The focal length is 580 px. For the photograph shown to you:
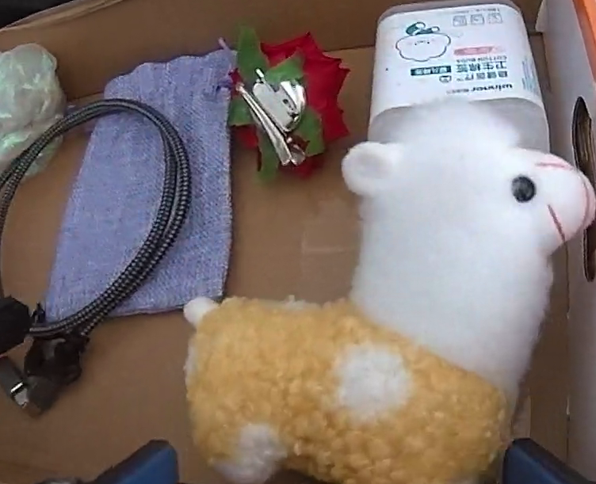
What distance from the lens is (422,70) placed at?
208mm

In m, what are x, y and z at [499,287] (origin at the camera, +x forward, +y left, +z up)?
(0.143, -0.051, -0.011)

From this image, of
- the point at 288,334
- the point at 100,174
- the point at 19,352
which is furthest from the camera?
the point at 100,174

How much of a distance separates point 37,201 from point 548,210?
264mm

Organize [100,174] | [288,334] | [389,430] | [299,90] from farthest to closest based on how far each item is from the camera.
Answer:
[100,174] → [299,90] → [288,334] → [389,430]

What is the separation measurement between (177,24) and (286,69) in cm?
8.2

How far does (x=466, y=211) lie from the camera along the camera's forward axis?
147 mm

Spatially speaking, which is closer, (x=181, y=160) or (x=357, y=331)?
(x=357, y=331)

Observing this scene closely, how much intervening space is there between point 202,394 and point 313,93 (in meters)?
0.128

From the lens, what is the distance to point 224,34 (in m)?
0.278

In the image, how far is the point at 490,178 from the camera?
5.77 inches

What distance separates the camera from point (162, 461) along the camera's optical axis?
0.115m

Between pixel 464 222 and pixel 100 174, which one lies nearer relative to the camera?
pixel 464 222

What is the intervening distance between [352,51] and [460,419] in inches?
7.45

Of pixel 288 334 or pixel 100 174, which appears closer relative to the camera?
pixel 288 334

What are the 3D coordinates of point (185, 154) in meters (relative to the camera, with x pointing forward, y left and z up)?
(0.251, 0.049, 0.038)

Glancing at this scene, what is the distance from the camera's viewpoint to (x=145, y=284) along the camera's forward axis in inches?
9.59

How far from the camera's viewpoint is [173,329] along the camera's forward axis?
238mm

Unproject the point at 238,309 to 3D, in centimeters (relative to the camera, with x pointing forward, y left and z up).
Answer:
(17.1, 1.8, -1.9)

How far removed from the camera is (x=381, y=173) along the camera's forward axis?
0.526 feet

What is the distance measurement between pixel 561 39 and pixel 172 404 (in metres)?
0.210

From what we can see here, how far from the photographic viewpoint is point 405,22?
0.735 feet

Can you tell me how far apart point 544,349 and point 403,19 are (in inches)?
5.50
